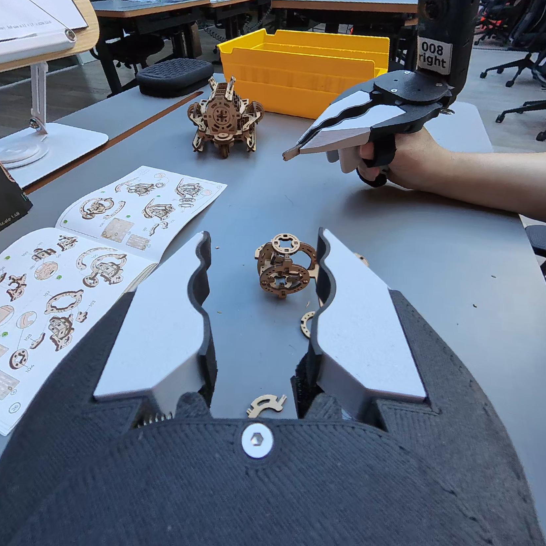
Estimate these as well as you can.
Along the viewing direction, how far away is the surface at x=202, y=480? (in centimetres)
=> It's 4.7 centimetres away.
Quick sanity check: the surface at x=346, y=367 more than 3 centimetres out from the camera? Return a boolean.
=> true
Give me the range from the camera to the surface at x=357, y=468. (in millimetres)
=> I'd say 49 millimetres.
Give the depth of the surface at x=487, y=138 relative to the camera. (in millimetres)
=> Somewhere near 451 millimetres.
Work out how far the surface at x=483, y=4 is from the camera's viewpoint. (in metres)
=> Approximately 4.221 metres.
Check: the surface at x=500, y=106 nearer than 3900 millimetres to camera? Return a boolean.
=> true
